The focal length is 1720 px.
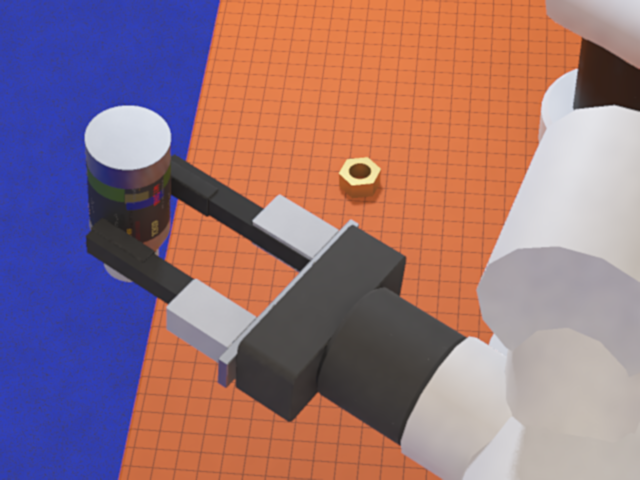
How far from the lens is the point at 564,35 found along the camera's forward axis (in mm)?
1325

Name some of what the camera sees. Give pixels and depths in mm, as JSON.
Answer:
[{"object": "bottle", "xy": [130, 174], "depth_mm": 854}]

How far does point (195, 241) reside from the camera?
3.882 ft

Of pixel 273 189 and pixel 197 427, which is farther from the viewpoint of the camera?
pixel 273 189

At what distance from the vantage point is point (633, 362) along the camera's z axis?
2.535 ft

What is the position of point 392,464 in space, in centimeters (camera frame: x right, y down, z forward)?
(4.5, 13.8, 105.5)

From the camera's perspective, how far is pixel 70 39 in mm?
2496

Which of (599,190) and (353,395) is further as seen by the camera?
(353,395)

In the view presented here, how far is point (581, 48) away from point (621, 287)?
462 mm

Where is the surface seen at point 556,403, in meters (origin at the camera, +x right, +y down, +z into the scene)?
(0.107, 0.074, 0.780)

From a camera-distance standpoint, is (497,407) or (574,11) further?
(574,11)

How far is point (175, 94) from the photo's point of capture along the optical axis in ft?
7.916

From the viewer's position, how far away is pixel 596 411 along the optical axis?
2.556ft

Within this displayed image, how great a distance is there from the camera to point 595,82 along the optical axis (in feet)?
3.839

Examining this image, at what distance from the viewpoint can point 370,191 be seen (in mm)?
1206

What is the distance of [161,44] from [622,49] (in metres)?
1.437

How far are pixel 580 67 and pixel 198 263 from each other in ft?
0.968

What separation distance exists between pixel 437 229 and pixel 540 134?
4.39 inches
